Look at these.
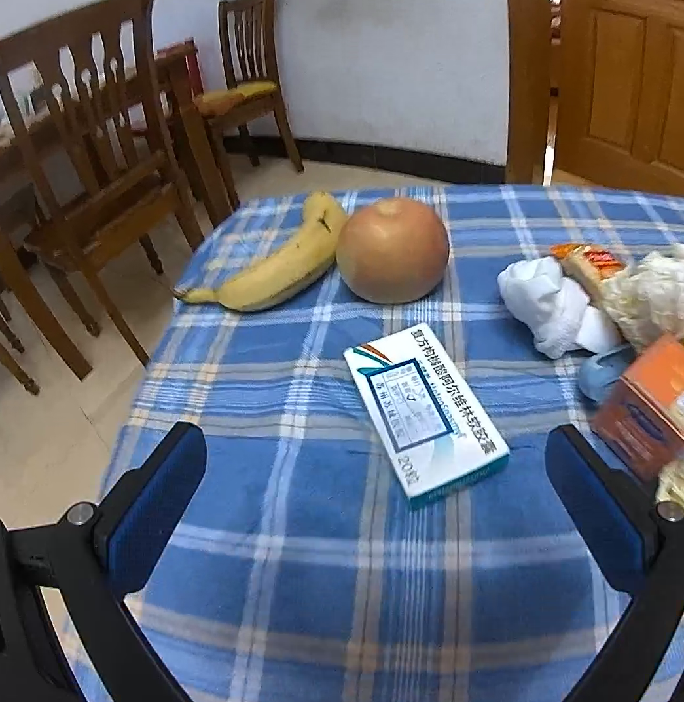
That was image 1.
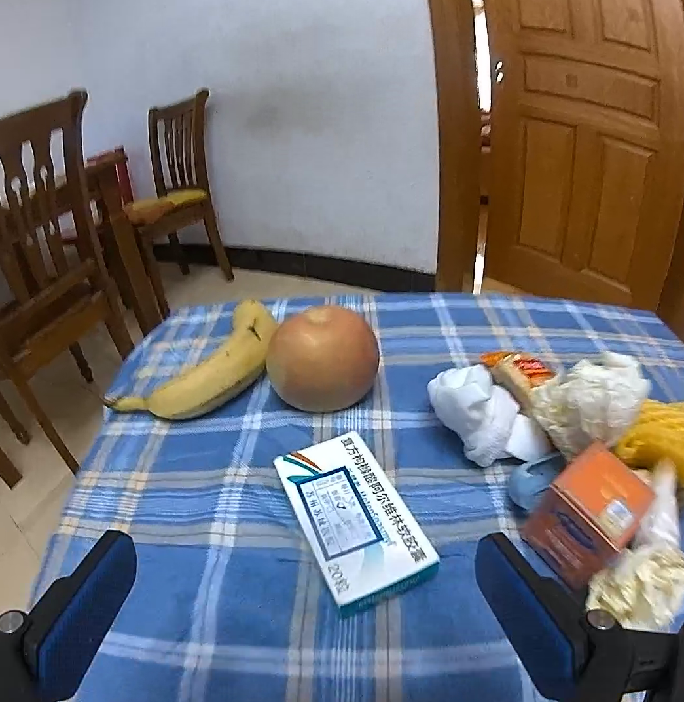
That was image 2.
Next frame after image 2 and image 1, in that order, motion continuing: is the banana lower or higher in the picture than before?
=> higher
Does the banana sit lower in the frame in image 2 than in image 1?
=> yes
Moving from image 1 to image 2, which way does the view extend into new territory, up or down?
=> up
